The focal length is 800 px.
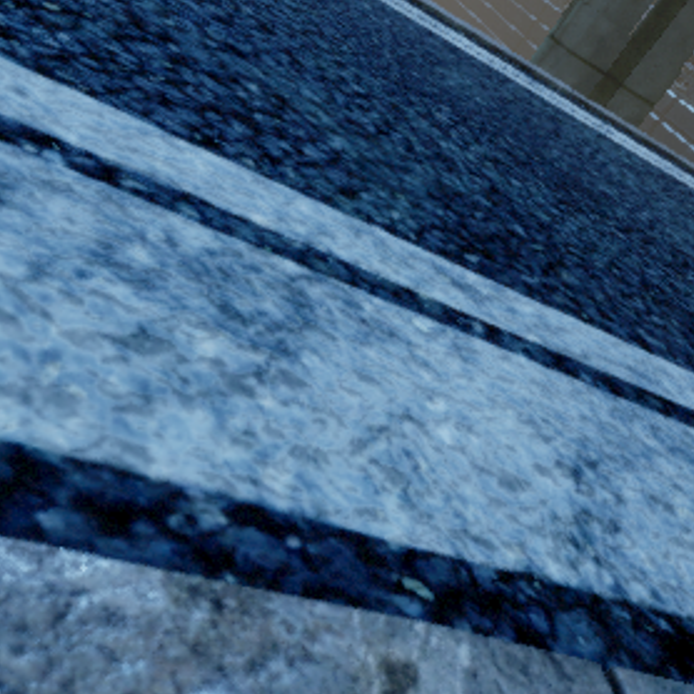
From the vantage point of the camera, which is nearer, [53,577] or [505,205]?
[53,577]

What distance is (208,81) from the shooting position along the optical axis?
156 centimetres

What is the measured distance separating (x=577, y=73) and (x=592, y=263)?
10.8 m

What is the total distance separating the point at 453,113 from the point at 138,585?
232 cm

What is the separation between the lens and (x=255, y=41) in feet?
6.52

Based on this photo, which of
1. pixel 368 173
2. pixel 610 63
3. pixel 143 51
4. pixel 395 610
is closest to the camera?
pixel 395 610

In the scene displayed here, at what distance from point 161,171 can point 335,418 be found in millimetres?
475

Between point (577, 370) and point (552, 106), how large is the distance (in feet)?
10.7

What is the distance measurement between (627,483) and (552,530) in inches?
9.2

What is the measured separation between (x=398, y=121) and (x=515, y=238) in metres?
0.52

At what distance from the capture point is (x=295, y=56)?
209 centimetres

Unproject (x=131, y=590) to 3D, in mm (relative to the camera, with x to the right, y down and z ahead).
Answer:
(-154, 170, 596)

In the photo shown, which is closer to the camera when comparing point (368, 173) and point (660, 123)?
point (368, 173)

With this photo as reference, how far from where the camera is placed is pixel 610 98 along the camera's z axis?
1215 centimetres

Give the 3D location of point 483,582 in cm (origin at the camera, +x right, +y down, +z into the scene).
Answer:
(15, 25, 91)

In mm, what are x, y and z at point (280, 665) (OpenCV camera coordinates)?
(-49, 230, 620)

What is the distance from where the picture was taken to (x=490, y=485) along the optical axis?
1.04 metres

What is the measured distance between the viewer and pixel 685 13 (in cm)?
1148

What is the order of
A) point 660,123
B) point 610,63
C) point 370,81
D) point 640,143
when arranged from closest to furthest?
1. point 370,81
2. point 640,143
3. point 610,63
4. point 660,123

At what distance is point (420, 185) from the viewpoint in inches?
71.1

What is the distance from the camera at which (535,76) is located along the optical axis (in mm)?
5157

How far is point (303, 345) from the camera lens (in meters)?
1.01

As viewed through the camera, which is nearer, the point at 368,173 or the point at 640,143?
the point at 368,173
